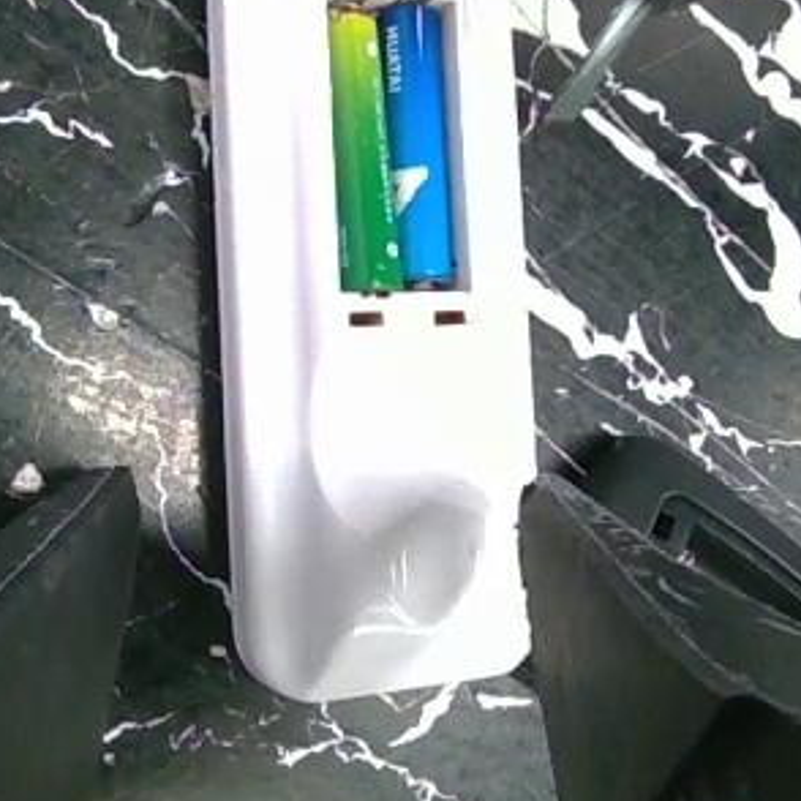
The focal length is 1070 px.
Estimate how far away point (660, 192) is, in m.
0.201
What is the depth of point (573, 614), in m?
0.119
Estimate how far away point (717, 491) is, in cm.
18.2
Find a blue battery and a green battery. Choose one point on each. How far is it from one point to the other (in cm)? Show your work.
Blue battery: at (407, 25), depth ≈ 16.3 cm
Green battery: at (360, 88), depth ≈ 15.9 cm
Gap in the image plane ≈ 1.3 cm
Depth gap = 16.3 - 15.9 = 0.4 cm
Total distance = sqrt(gap in the image plane^2 + depth gap^2) = sqrt(1.3^2 + 0.4^2) = 1.4 cm
